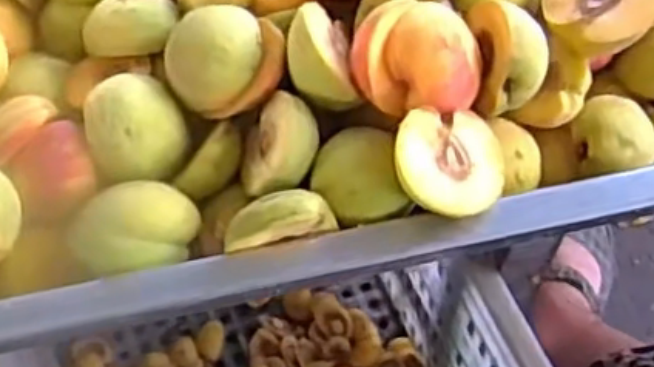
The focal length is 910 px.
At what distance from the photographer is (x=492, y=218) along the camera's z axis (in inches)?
18.32

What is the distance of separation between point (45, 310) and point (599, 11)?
33.2 cm

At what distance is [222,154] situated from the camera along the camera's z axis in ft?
1.625

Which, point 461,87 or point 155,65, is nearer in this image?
point 461,87

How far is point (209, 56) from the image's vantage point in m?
0.489

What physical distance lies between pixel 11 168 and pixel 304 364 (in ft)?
1.465

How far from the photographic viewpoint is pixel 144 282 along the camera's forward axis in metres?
0.458

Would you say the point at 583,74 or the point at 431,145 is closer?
the point at 431,145

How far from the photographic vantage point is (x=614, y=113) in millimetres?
513

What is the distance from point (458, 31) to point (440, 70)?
0.078 ft

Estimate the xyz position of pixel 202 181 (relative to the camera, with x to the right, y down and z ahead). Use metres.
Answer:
(-0.067, -0.001, 0.494)

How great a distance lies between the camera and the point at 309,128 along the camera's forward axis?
0.478 metres

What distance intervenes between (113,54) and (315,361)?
438mm

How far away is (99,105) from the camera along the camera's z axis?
0.484m

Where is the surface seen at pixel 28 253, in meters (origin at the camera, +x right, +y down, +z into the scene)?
(-0.158, 0.037, 0.483)

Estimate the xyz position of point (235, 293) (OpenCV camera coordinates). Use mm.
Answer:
(-45, 54, 452)

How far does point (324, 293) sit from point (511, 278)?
0.319m

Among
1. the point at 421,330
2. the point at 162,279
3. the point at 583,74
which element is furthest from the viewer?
the point at 421,330

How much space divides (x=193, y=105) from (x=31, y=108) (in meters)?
0.088

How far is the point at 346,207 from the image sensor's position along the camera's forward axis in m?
0.473

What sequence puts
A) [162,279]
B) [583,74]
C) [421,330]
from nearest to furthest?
[162,279] → [583,74] → [421,330]

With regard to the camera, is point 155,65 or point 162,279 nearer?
point 162,279

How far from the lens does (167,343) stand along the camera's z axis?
0.905 m
